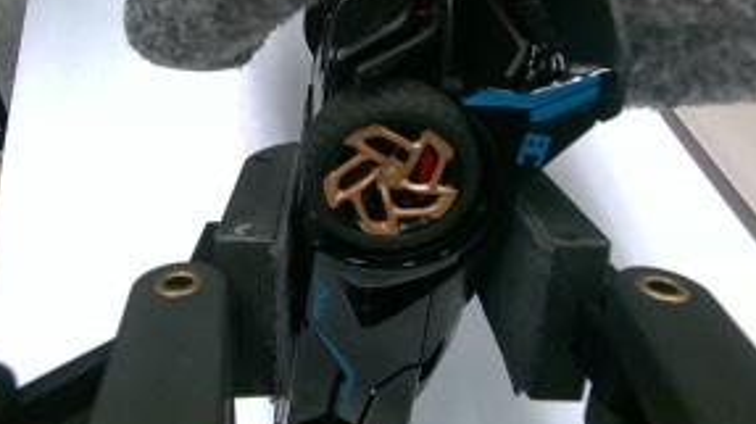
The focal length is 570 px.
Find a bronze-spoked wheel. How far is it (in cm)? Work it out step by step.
Location: (388, 143)
Edges: (304, 165), (480, 165)
Size in the image = 480 - 304 = 176 px
Actual size ≈ 2.2 cm
Distance = focal length × actual size / size in the image = 570 × 2.2 / 176 = 7.1 cm
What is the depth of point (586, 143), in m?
0.245
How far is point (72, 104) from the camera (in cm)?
23.9
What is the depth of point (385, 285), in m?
0.078
